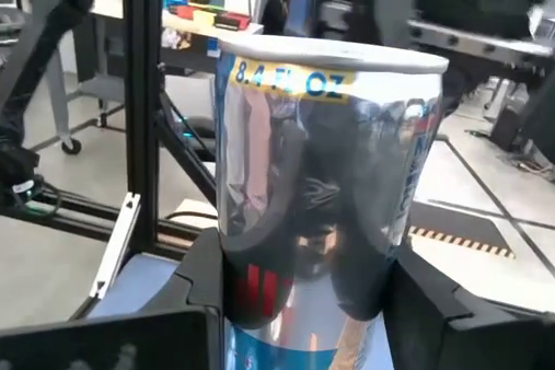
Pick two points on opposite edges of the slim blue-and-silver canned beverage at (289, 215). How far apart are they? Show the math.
Actual size ≈ 4.5 cm
Edge pixels: (219, 215), (406, 215)
Apparent size = 406 - 219 = 187 px
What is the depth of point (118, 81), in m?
2.746
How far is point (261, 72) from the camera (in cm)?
6.8
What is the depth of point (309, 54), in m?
0.065
